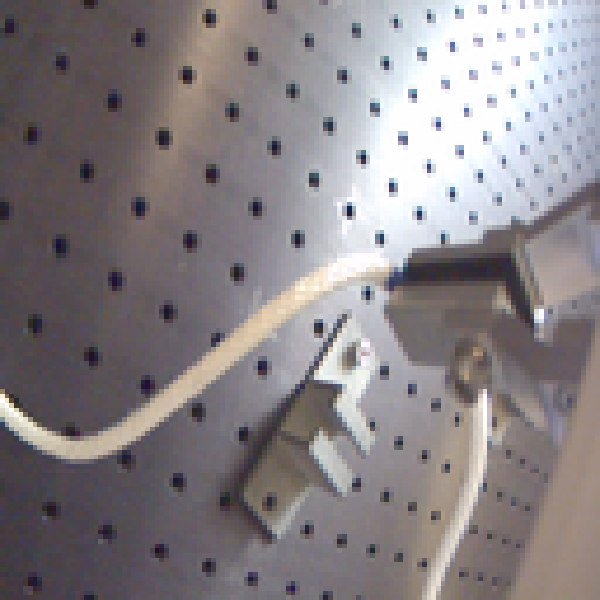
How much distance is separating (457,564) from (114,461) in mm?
240

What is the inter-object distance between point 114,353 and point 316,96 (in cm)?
13.4

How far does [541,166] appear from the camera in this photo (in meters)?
0.374

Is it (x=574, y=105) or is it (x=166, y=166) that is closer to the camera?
(x=166, y=166)

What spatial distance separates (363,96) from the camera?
0.841 ft

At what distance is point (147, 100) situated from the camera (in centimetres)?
18.9

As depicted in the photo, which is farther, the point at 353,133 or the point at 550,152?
the point at 550,152

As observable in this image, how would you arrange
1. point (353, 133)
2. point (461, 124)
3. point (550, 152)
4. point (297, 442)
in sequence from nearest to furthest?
point (297, 442) < point (353, 133) < point (461, 124) < point (550, 152)

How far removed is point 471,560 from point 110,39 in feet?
1.080

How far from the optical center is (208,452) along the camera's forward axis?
8.17 inches

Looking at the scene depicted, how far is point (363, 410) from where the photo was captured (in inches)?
10.18

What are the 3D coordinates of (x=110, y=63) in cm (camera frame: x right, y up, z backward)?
(-7.8, 7.3, -17.9)

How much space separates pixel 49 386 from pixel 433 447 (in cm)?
22.0

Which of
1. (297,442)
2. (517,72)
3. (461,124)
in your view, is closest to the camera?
(297,442)

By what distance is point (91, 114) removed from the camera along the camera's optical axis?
0.176 metres

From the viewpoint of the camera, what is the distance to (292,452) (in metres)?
0.221

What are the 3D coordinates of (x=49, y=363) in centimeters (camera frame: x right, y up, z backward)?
(-9.6, -1.7, -16.8)

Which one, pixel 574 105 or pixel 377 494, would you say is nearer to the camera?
pixel 377 494

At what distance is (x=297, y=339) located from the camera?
0.234 m

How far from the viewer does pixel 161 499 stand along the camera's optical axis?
19.5cm

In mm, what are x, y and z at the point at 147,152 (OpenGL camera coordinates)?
(-64, 46, -190)

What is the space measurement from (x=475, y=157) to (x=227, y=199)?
18.8 centimetres
